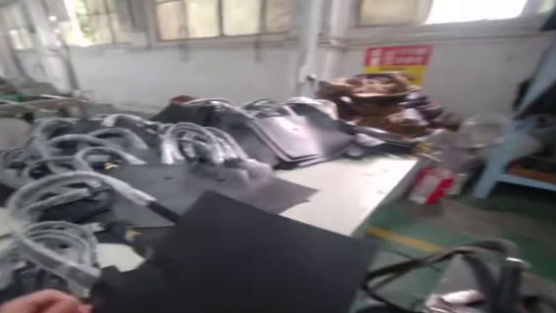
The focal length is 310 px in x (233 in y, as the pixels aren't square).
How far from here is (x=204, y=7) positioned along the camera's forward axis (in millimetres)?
3852

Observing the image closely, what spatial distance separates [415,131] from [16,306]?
2.08 m

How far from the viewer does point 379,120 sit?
2.10 meters

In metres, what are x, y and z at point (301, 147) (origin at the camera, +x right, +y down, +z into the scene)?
(0.079, -0.039, 1.205)

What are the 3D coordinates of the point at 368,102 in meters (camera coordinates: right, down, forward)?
(0.564, -0.446, 2.245)

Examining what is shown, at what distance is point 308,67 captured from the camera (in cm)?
153.4

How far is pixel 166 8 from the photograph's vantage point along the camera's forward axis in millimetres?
4114

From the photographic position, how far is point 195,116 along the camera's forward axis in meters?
1.32

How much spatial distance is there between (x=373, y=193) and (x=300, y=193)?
22.6 cm

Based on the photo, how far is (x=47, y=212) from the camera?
0.69m

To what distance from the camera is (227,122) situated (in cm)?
127.7

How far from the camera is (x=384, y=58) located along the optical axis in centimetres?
304.8

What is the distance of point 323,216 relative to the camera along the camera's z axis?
2.637 feet

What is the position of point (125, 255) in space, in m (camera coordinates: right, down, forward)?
(-0.312, 0.269, 0.569)
